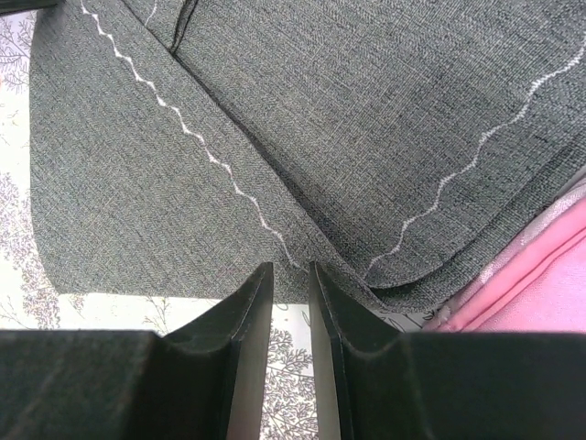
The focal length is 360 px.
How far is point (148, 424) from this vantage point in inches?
1.46

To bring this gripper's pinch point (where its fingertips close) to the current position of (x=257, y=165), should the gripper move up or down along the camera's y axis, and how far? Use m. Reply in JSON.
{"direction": "up", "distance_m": 0.047}

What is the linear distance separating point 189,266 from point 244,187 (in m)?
0.060

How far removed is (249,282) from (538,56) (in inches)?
4.99

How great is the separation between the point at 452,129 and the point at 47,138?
237 millimetres

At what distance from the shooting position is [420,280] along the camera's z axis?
0.148m

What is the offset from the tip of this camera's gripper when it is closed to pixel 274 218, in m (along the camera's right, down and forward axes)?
(-0.008, -0.022, 0.023)

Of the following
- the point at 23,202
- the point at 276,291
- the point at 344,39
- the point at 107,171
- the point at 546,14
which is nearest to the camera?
the point at 546,14

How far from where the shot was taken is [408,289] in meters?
0.150

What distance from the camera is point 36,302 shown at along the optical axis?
0.955 feet

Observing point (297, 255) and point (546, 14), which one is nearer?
point (546, 14)

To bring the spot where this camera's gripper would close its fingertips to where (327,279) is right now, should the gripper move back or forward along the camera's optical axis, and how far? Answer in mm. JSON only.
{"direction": "back", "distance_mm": 28}

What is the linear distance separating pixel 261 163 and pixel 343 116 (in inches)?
1.75

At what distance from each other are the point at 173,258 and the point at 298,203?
0.291ft

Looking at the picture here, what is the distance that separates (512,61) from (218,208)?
143mm

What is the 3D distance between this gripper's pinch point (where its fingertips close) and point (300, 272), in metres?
0.020

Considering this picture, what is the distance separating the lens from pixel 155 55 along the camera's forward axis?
19.7 centimetres

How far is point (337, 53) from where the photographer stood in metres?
0.159

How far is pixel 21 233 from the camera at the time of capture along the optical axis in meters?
0.292

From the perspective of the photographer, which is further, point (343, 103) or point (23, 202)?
point (23, 202)

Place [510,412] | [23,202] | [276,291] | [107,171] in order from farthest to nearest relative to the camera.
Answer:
[23,202]
[107,171]
[276,291]
[510,412]

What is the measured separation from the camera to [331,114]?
16.1 centimetres

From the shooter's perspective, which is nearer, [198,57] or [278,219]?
[278,219]

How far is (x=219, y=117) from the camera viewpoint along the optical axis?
0.187m

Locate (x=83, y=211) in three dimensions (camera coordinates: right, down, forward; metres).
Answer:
(-0.131, -0.008, 0.222)

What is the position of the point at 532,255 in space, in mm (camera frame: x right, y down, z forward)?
(85, 11, 127)

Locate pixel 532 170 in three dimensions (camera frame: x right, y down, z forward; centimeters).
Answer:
(8.5, -1.9, 12.6)
